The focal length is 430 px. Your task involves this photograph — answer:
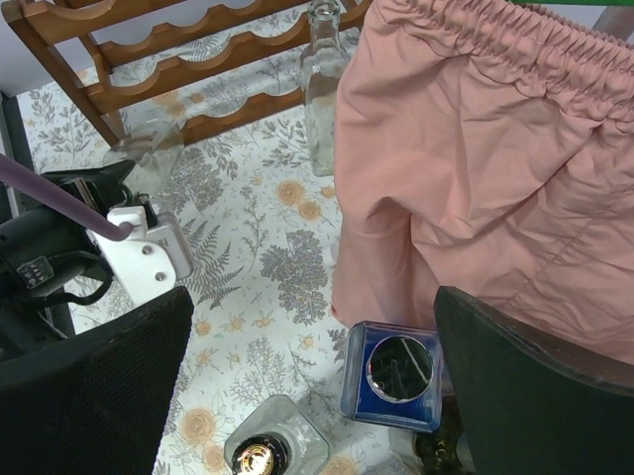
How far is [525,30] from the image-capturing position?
8.14 inches

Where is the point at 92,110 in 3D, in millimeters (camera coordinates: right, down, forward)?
(-274, -155, 521)

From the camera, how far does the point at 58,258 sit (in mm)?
284

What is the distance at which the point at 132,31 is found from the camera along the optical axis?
28.37 inches

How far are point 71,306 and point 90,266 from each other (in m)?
0.316

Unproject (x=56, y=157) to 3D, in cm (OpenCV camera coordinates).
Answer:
(-40.2, -12.3, 65.9)

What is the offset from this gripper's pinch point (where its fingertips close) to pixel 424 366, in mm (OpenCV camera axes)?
(58, 49, 77)

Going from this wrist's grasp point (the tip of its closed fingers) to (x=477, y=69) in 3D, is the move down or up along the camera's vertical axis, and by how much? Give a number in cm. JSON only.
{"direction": "up", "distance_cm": 11.3}

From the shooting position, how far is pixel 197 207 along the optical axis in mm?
615

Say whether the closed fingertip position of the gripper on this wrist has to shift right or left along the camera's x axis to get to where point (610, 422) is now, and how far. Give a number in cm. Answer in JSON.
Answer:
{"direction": "right", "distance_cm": 4.4}

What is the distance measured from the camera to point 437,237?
34.4cm

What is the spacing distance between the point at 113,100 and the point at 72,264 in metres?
0.312

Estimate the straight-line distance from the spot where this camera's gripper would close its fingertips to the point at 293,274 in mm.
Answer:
424

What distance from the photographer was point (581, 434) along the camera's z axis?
0.069m

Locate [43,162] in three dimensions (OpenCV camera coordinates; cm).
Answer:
(-42.3, -11.5, 65.7)

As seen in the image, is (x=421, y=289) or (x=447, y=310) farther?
(x=421, y=289)

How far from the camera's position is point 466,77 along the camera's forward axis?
245 millimetres

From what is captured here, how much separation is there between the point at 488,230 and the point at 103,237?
10.54 inches

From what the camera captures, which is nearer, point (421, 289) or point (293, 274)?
point (421, 289)

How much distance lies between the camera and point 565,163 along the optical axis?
25.1 centimetres

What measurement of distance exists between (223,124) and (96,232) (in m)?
0.448

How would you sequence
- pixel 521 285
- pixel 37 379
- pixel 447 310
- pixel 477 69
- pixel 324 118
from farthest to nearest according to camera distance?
pixel 324 118 > pixel 521 285 > pixel 477 69 > pixel 447 310 > pixel 37 379

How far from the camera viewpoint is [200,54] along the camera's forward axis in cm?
72.7

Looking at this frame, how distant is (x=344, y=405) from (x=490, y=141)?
18.5 centimetres

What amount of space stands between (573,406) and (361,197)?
256mm

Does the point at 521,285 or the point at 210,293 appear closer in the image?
the point at 521,285

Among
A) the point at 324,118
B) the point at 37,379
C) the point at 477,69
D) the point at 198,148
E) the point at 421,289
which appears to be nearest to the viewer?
the point at 37,379
